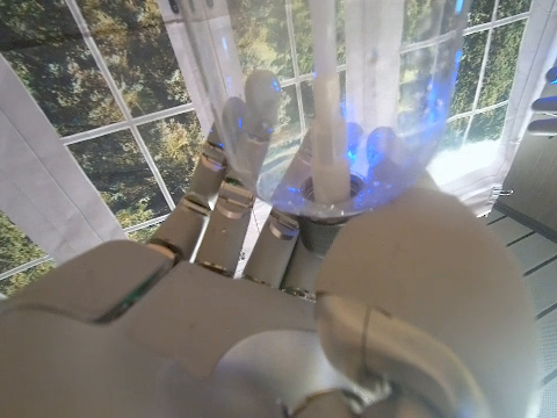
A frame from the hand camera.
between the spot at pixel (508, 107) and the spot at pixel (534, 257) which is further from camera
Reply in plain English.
Of the spot at pixel (508, 107) and the spot at pixel (534, 257), the more remote from the camera is the spot at pixel (534, 257).
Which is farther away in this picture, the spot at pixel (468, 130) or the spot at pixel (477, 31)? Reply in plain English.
Comparing the spot at pixel (477, 31) and the spot at pixel (468, 130), the more distant object is the spot at pixel (468, 130).
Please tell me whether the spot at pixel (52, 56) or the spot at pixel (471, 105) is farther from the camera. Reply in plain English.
As for the spot at pixel (52, 56) and the spot at pixel (471, 105), the farther away is the spot at pixel (471, 105).
